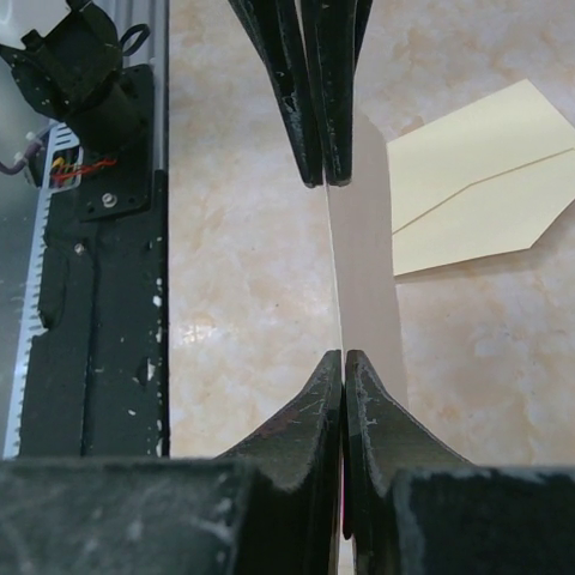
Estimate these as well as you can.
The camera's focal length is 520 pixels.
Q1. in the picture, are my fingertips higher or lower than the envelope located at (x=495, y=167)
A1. lower

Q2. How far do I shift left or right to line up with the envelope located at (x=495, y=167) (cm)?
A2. 12.3 cm right

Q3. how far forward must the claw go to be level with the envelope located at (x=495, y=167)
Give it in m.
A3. 0.294 m

